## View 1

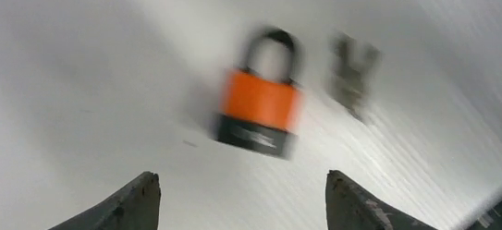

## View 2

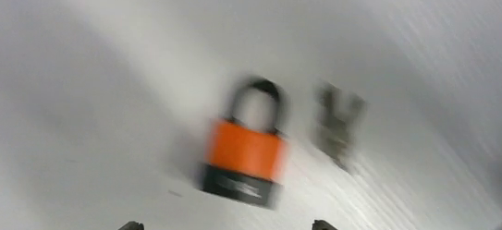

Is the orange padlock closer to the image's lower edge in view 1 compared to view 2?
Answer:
No
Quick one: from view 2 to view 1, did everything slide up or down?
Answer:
Up
